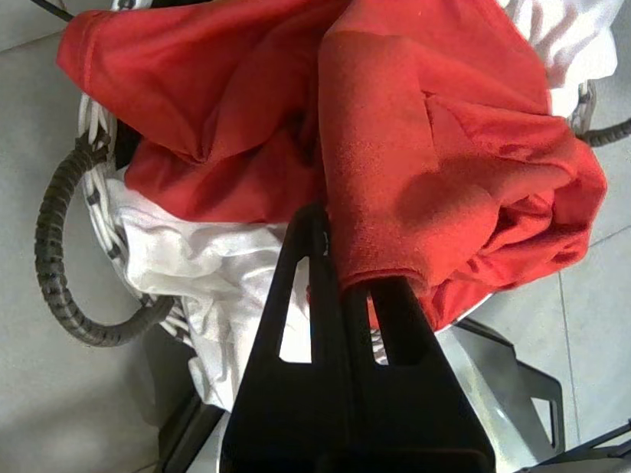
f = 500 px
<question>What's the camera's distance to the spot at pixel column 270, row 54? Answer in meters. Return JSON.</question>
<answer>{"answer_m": 0.29}</answer>
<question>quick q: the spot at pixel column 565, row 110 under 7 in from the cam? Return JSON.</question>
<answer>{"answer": false}</answer>
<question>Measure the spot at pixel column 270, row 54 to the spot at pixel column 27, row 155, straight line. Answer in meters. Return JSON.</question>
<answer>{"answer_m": 0.42}</answer>
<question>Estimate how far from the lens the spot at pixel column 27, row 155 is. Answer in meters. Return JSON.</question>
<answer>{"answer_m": 0.57}</answer>
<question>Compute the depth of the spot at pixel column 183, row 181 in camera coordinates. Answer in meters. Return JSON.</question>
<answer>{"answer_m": 0.31}</answer>
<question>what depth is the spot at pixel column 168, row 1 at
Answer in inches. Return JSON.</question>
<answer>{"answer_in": 13}</answer>
